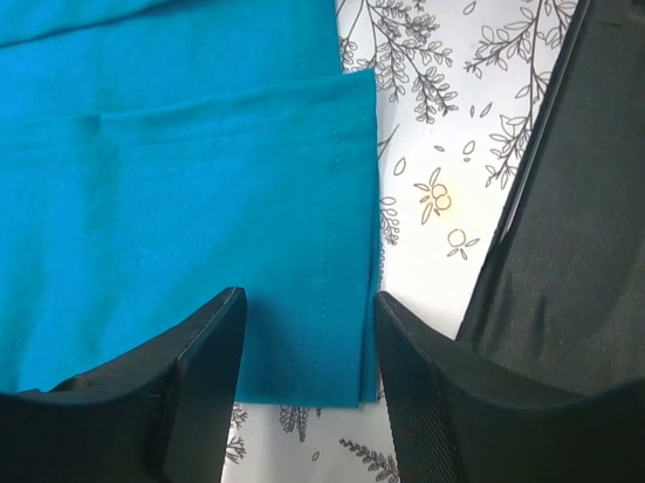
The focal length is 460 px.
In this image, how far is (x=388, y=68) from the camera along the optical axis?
0.163 m

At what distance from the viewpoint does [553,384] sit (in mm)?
142

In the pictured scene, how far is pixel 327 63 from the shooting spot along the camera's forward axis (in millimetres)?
165

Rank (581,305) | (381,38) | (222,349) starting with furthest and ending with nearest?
(381,38)
(581,305)
(222,349)

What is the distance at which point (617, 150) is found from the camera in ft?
0.483

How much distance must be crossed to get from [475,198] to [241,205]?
0.262 ft

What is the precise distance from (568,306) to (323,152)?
93 millimetres

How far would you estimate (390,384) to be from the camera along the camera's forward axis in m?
0.116

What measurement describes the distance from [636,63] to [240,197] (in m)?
0.138

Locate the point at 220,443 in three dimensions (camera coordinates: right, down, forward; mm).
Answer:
(-25, 50, 113)

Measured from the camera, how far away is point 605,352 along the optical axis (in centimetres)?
14.1

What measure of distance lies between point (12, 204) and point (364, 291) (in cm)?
14.5

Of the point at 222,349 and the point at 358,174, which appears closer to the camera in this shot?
the point at 222,349

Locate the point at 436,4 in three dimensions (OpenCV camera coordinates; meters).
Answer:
(0.040, -0.084, 0.163)

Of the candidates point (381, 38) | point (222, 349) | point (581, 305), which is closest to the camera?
point (222, 349)

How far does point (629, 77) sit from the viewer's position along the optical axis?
0.149 meters

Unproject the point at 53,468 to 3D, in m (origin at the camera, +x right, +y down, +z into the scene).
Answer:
(-0.028, 0.024, 0.047)

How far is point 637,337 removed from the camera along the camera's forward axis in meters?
0.140

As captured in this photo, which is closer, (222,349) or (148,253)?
(222,349)

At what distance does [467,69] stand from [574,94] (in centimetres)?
3.5

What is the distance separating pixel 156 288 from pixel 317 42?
0.350 ft

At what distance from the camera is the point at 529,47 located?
0.155 meters

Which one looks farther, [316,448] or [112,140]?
[112,140]
